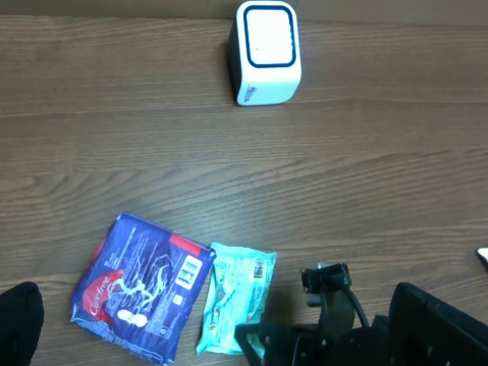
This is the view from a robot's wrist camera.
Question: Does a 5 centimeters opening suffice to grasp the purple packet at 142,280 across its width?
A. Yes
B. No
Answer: B

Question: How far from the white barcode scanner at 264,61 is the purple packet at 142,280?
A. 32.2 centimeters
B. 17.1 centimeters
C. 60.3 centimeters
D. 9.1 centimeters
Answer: A

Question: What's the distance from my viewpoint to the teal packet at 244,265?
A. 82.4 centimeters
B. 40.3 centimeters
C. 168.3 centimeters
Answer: B

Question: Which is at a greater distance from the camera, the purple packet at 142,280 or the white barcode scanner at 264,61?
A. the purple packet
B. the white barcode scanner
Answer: B

